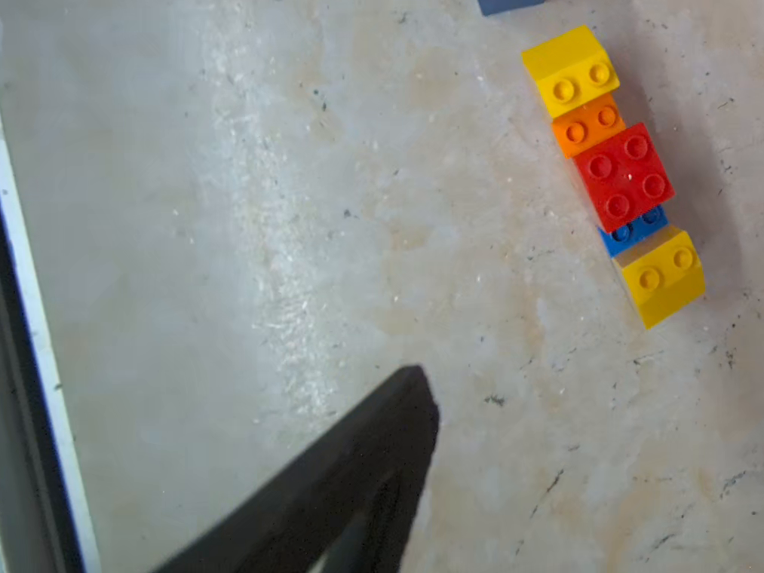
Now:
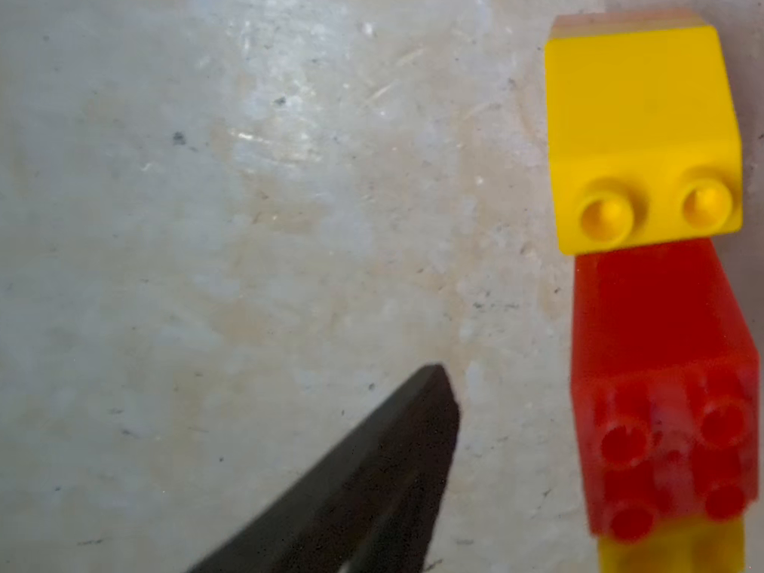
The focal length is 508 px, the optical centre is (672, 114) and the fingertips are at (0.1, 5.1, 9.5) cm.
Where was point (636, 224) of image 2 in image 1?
[576, 91]
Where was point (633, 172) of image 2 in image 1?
[569, 74]
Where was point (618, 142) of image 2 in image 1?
[558, 66]
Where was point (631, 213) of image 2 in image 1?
[572, 87]
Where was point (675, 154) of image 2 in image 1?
[583, 63]
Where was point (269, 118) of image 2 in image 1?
[391, 184]
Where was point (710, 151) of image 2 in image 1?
[596, 57]
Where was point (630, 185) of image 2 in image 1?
[569, 77]
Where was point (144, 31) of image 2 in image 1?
[323, 160]
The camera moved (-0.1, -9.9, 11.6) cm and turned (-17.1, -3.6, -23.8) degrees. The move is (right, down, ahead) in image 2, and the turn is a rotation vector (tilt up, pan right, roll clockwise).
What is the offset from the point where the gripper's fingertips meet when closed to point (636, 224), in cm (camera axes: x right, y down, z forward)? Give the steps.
Same point in image 1: (576, 91)
Lens distortion: small
Without the rotation = (576, 91) rotated by (17.1, 3.6, 23.8) degrees = (653, -96)
Disparity in y = -96 − 224 = -320 px
Pixels from centre = -96 − 114 = -210 px
Depth = (focal length × move down − pixels from centre × move ahead) ÷ disparity = (508 × (-9.9) − (-210) × 11.6) ÷ (-320) = (-5029.2 − (-2436)) ÷ (-320) = -2593.2 ÷ (-320) = 8.1 cm
Right of the camera ≈ -0.6 cm
Down from the camera ≈ 1.6 cm
Offset = (right, down, depth) − fingertips = (-0.6, 1.6, 8.1) − (0.1, 5.1, 9.5) = (-0.7, -3.5, -1.4) cm
Between the fingers? no
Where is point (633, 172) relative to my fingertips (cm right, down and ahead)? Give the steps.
Same point in image 1: (569, 74)
Lens distortion: small
Without the rotation = (569, 74) rotated by (17.1, 3.6, 23.8) degrees = (653, -117)
Disparity in y = -117 − 172 = -289 px
Pixels from centre = -117 − 114 = -231 px
Depth = (focal length × move down − pixels from centre × move ahead) ÷ disparity = (508 × (-9.9) − (-231) × 11.6) ÷ (-289) = (-5029.2 − (-2679.6)) ÷ (-289) = -2349.6 ÷ (-289) = 8.1 cm
Right of the camera = (x − centre x) × depth ÷ focal length = (633 − 672) × 8.1 ÷ 508 = -0.6 cm
Down from the camera = (y − centre y) × depth ÷ focal length = (172 − 114) × 8.1 ÷ 508 = 0.9 cm
Offset = (right, down, depth) − fingertips = (-0.6, 0.9, 8.1) − (0.1, 5.1, 9.5) = (-0.7, -4.2, -1.4) cm
Between the fingers? no
